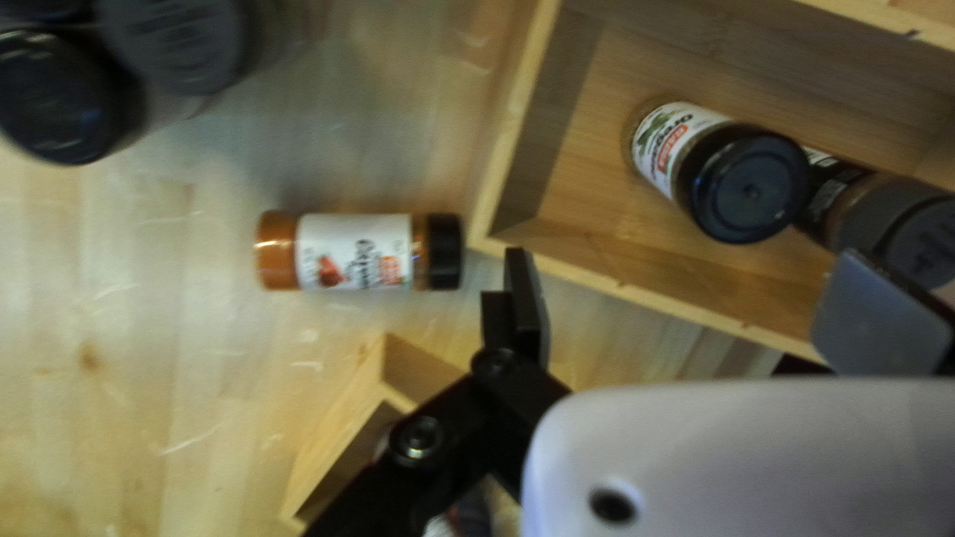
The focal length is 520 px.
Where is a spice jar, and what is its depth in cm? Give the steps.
Pixel: (77, 109)
Opposite edges: (101, 45), (101, 157)
Size in the image = 157 - 45 = 112 px
True size ≈ 3.6 cm
Depth = focal length × true size / size in the image = 520 × 3.6 / 112 = 16.7 cm
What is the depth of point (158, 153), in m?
0.28
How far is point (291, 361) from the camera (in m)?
0.35
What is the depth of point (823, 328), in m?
0.15
